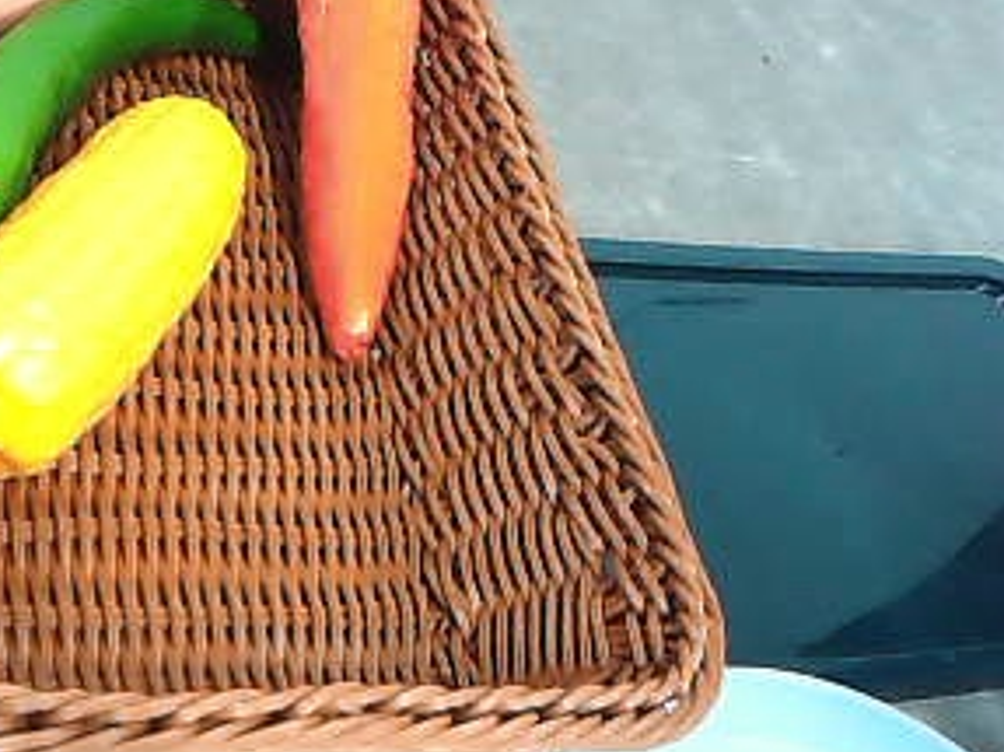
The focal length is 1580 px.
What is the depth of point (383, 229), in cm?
42.1
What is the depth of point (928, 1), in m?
0.700
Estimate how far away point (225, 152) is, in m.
0.395
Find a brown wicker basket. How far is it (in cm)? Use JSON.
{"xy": [215, 732], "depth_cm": 28.9}
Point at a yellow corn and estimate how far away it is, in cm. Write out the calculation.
Location: (64, 281)
Opposite edges: (12, 216), (153, 357)
Size in pixels = √((153 - 12)² + (357 - 216)²) = 199 px
True size ≈ 4.3 cm
Distance from the camera = focal length · true size / size in pixels = 1580 · 4.3 / 199 = 34.1 cm
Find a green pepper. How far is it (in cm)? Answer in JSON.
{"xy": [22, 82], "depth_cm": 39.3}
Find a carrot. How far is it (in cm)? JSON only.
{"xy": [358, 54], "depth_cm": 42.7}
